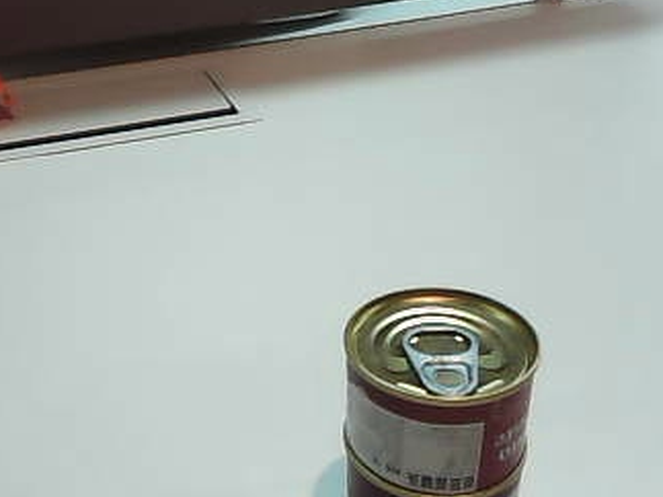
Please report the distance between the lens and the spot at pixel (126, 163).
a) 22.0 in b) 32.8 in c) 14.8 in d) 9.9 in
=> a
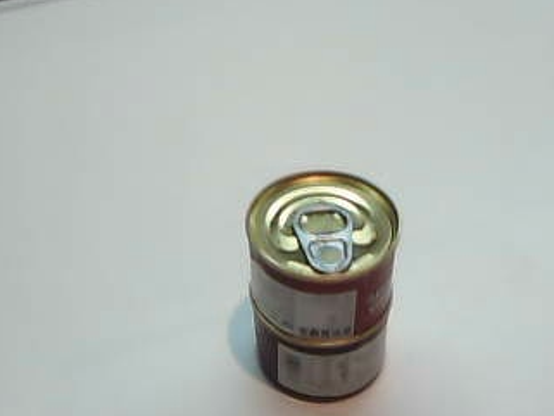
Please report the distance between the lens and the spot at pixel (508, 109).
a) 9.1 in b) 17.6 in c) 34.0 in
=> b
